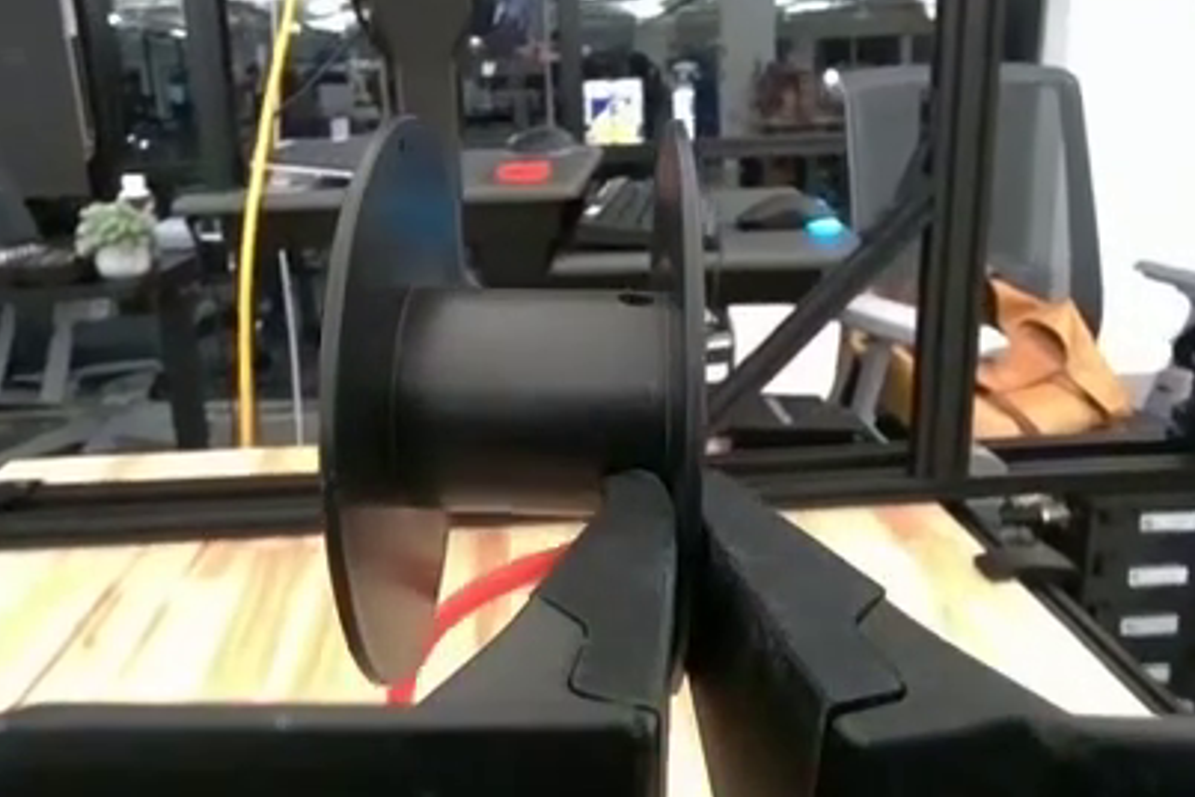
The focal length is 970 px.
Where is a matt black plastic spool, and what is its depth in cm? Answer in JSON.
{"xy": [509, 394], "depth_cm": 11.9}
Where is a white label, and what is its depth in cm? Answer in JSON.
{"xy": [1148, 578], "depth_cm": 72.3}
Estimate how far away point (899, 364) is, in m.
1.40
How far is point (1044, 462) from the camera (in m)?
0.73
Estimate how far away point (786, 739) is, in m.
0.07
